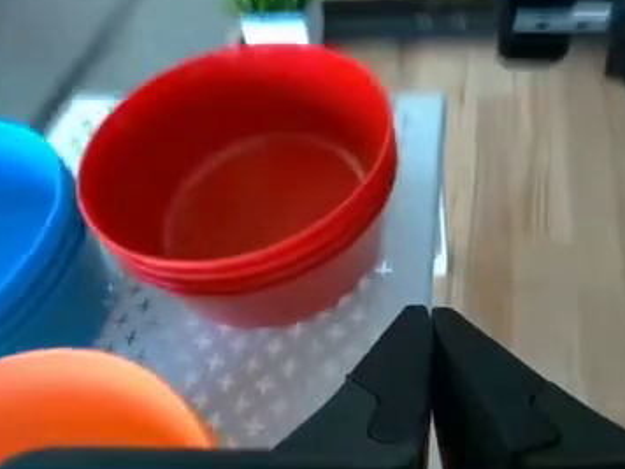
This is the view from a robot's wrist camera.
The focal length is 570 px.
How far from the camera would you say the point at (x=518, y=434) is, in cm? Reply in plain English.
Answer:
Somewhere near 5.9 centimetres.
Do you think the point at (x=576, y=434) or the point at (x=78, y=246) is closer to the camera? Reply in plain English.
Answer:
It's the point at (x=576, y=434).
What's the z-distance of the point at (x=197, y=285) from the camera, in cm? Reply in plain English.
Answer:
Around 19.5 centimetres.
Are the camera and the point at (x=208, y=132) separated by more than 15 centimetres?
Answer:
yes
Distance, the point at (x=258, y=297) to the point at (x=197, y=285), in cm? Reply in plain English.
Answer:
I get 2.1 centimetres.
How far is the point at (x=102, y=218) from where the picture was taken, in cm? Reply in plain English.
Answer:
It's about 21.7 centimetres away.
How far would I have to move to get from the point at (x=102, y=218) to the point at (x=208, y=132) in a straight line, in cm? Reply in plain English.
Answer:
Just about 7.2 centimetres.
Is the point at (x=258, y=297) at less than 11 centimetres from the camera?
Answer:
no
